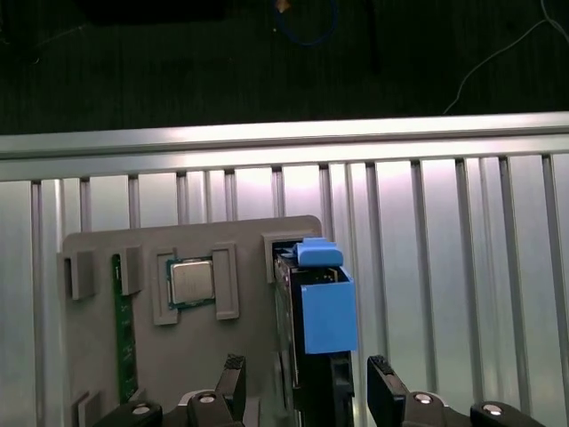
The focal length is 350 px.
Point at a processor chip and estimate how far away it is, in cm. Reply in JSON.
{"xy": [190, 276], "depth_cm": 26.7}
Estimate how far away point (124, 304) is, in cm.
25.8
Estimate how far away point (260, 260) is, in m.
0.280
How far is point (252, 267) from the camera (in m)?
0.279
